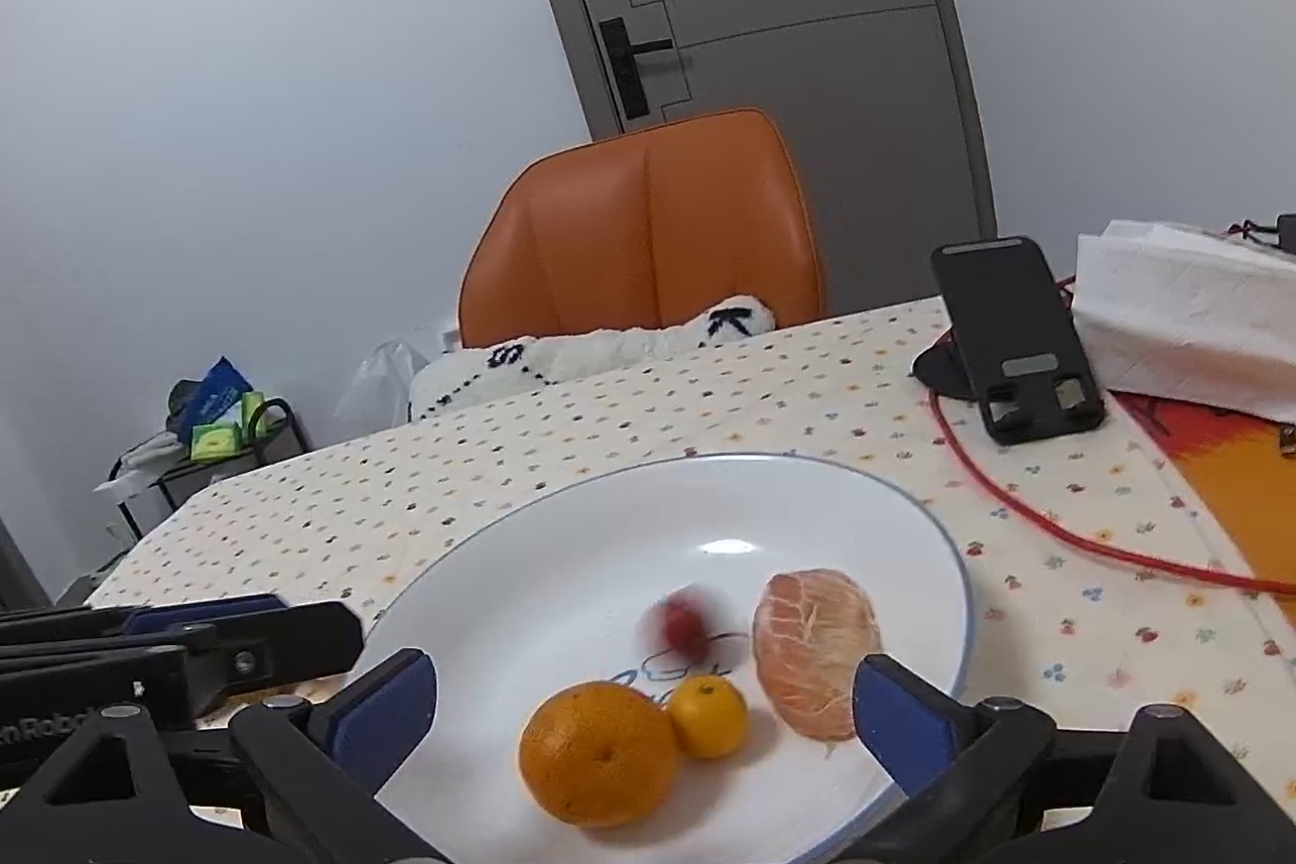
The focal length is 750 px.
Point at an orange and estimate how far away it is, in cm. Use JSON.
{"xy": [599, 755], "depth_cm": 18.9}
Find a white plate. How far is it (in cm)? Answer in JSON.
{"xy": [537, 605], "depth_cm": 29.7}
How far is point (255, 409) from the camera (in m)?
1.78
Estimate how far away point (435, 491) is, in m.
0.46
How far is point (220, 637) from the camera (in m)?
0.14
